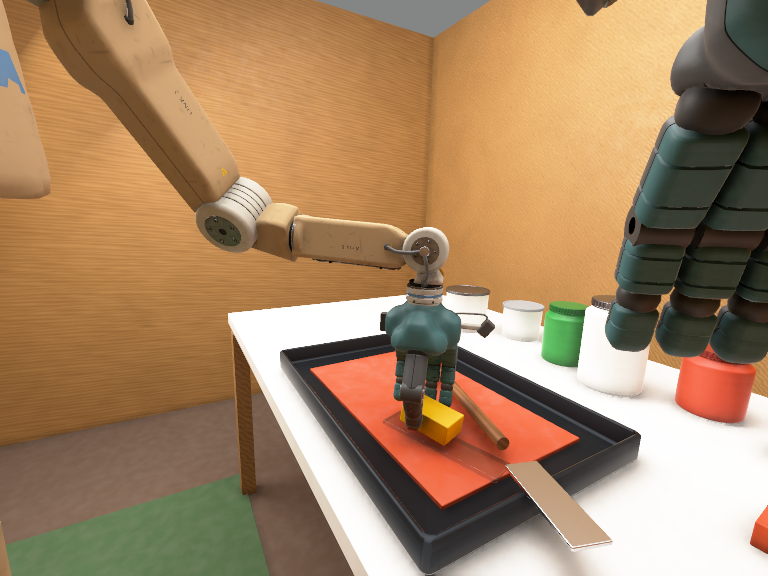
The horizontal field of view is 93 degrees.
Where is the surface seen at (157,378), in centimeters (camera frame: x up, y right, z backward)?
(-51.0, -127.6, -207.6)

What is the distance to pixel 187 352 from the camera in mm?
2128

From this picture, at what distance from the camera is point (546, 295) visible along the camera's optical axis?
191.1cm

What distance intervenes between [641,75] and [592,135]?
0.26 meters

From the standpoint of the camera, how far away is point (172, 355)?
209.2 centimetres

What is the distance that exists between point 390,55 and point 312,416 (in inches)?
96.28

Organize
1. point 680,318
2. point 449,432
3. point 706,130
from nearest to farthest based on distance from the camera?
point 706,130 → point 680,318 → point 449,432

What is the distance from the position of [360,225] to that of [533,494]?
0.44m

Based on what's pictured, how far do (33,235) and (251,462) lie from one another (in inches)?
57.62

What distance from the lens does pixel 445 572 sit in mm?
414

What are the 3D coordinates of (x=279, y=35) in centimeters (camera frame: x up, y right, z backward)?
(141.4, -58.5, -206.3)

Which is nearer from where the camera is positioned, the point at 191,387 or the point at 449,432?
the point at 449,432

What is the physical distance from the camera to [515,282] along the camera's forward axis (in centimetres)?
208.1

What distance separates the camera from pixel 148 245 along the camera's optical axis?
1940mm

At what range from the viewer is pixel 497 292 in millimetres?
2204

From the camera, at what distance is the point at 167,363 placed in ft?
6.85

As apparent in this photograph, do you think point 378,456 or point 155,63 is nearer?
point 155,63

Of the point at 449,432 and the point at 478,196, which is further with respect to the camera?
the point at 478,196

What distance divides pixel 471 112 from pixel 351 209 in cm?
96.1

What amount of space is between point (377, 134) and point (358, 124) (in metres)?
0.15

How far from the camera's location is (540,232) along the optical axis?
75.34 inches

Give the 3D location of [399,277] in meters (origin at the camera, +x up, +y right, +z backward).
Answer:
(0.078, 0.116, -2.752)

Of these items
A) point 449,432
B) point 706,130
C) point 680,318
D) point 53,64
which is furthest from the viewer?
point 53,64
